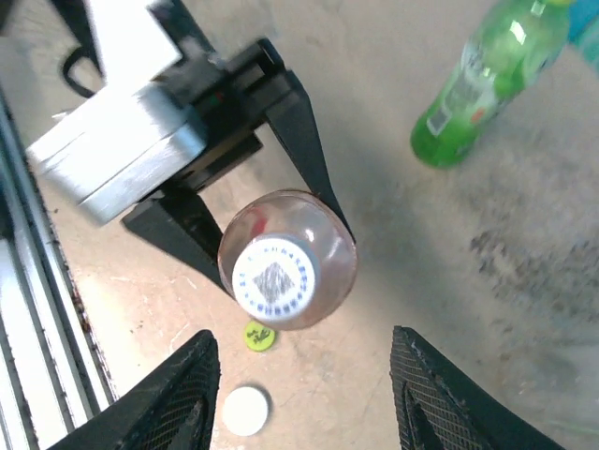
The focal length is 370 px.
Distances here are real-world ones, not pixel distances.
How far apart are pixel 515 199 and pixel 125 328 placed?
0.441 metres

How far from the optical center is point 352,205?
0.405 m

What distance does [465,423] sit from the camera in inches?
2.15

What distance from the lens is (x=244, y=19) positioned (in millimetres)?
490

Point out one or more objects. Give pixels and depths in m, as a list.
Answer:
- yellow-green cap (259, 336): 0.340 m
- amber bottle (332, 251): 0.160 m

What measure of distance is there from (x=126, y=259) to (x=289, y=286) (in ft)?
0.958

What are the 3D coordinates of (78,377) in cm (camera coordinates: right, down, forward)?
(-19.9, 13.8, 32.6)

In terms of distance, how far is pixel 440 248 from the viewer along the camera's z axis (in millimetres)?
395

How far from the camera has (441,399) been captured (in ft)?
0.206

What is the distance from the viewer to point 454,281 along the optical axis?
1.257 ft

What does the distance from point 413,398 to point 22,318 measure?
386mm

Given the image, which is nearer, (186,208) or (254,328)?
(186,208)

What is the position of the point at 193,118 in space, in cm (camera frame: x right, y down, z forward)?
(-3.3, -3.3, 11.4)

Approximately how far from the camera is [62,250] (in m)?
0.363

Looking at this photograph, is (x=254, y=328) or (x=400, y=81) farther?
(x=400, y=81)

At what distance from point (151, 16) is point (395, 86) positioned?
0.424 m

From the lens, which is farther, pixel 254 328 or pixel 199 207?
pixel 254 328

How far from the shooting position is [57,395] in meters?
0.319
